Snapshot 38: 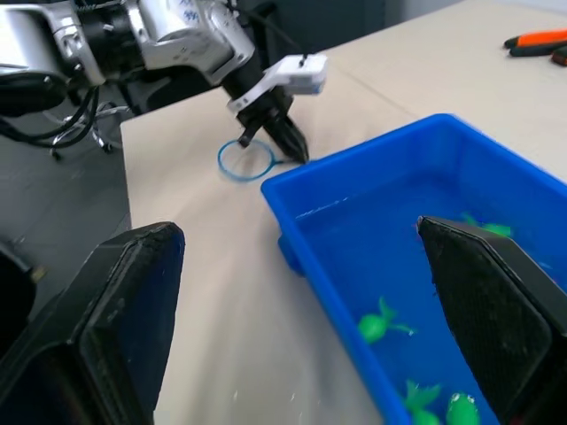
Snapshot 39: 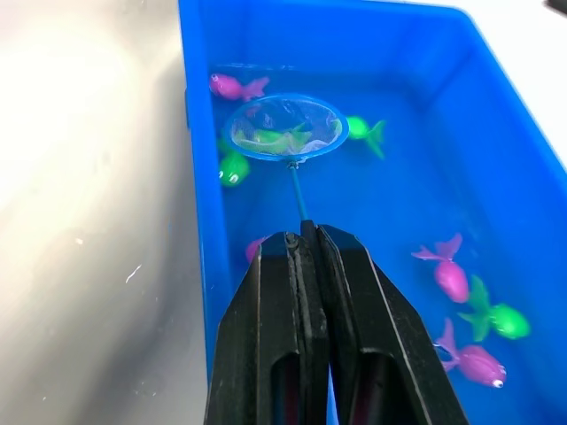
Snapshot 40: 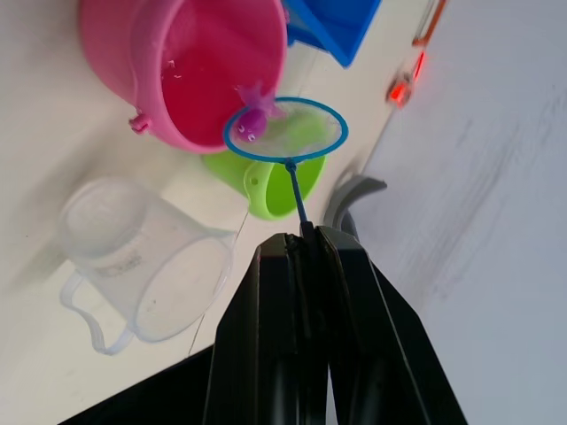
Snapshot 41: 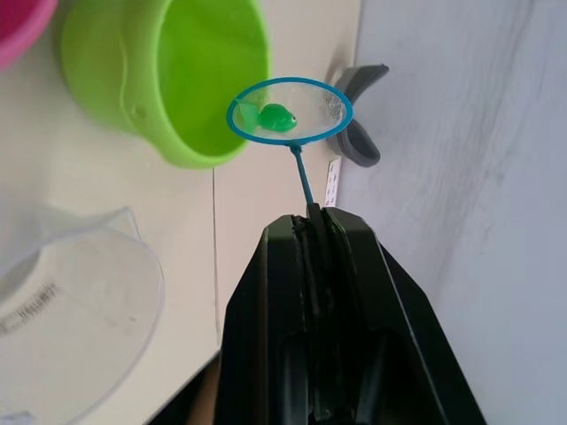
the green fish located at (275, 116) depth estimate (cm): 19.7
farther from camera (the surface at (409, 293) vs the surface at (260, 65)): surface at (260, 65)
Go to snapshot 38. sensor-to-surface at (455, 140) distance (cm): 31.5
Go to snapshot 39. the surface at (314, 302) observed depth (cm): 6.6
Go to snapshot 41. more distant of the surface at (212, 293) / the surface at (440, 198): surface at (440, 198)
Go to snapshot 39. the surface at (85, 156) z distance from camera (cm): 20.2
